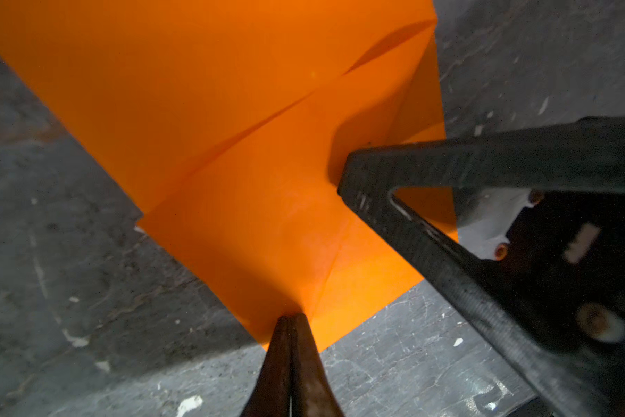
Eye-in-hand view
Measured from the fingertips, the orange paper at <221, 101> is 0.083 m away.
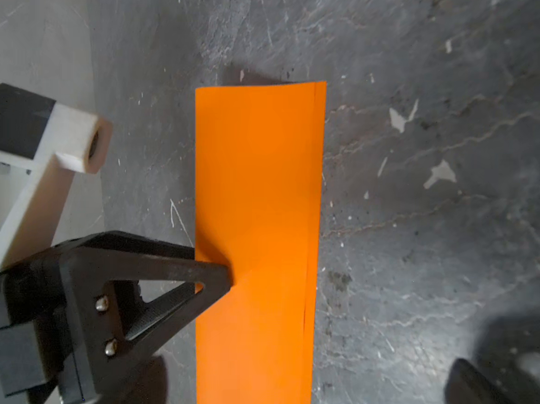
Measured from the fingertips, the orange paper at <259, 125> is 0.115 m away.
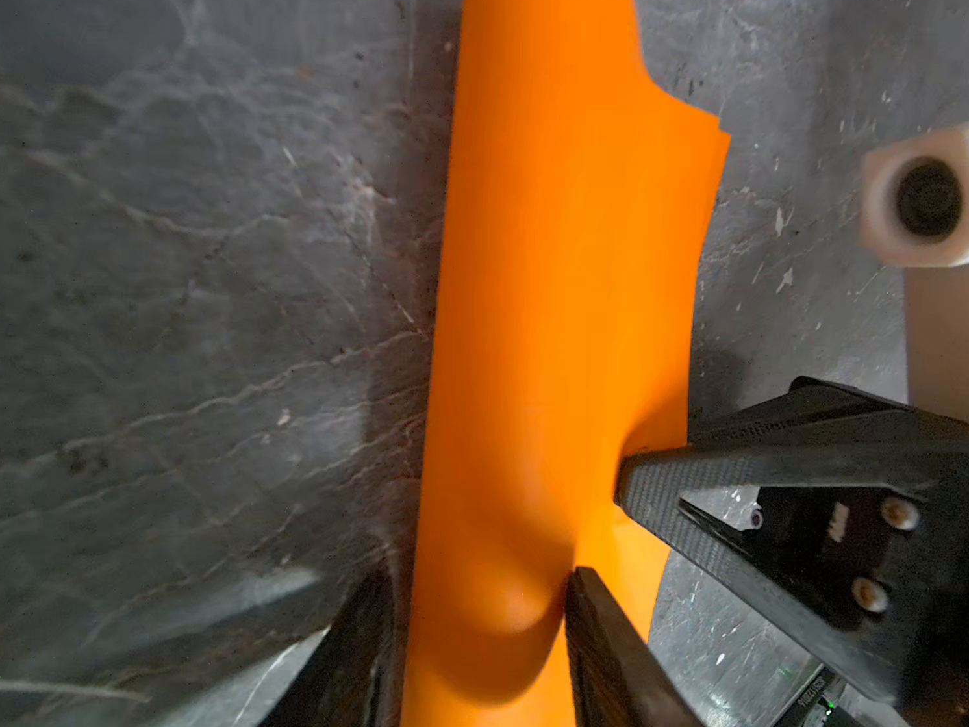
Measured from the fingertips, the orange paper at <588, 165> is 0.086 m away.
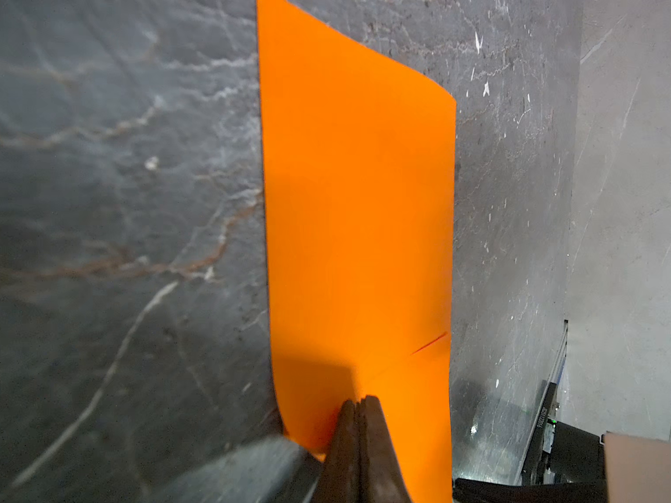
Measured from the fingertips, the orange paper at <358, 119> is 0.088 m away.
